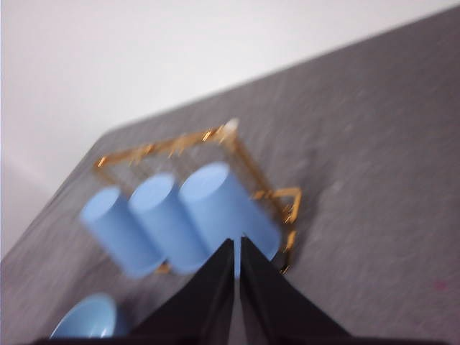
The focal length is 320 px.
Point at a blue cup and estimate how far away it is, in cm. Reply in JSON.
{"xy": [155, 205], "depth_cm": 34.5}
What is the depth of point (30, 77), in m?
0.992
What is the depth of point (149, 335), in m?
0.067
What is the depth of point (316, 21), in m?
0.652
